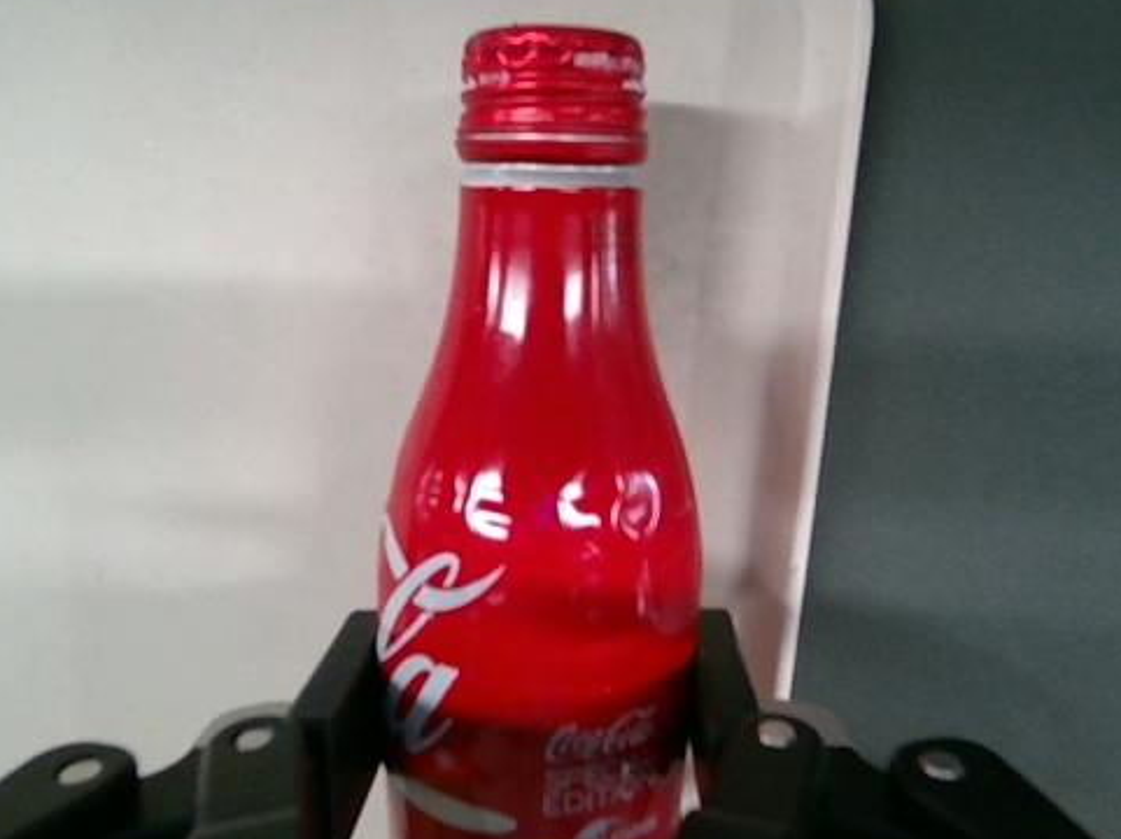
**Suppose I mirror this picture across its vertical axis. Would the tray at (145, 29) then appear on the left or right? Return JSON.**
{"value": "right"}

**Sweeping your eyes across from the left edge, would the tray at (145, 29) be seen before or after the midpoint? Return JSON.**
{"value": "before"}

